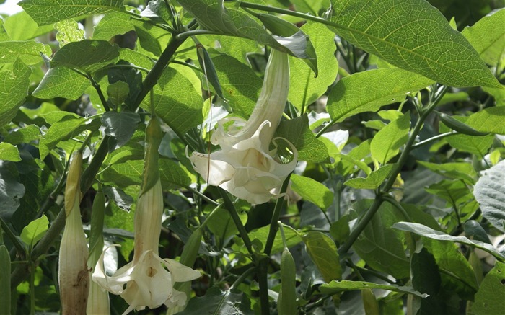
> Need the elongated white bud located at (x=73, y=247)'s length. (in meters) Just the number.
0.20
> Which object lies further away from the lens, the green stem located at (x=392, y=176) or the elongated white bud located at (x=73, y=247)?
green stem
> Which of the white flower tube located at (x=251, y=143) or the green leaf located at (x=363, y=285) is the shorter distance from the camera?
white flower tube
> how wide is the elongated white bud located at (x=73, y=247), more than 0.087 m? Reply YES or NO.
NO.
